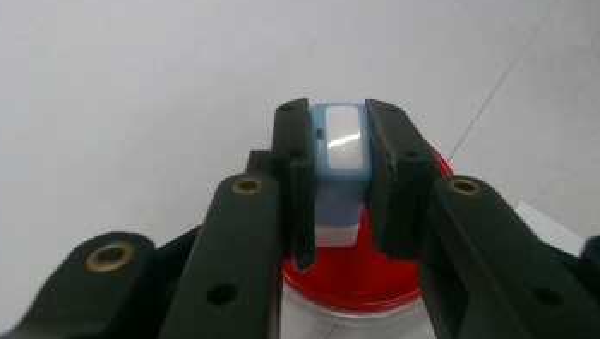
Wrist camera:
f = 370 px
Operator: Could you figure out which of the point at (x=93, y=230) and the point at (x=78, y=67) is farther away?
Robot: point at (x=78, y=67)
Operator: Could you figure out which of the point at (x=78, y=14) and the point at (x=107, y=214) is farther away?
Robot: point at (x=78, y=14)
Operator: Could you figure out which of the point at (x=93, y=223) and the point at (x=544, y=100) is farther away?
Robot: point at (x=544, y=100)
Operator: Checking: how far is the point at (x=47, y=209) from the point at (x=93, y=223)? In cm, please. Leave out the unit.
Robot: 2
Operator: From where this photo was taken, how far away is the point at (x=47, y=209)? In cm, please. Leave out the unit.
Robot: 15
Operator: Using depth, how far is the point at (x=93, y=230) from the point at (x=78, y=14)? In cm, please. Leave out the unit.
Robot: 13
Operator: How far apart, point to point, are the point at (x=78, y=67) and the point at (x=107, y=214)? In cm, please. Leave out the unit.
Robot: 8
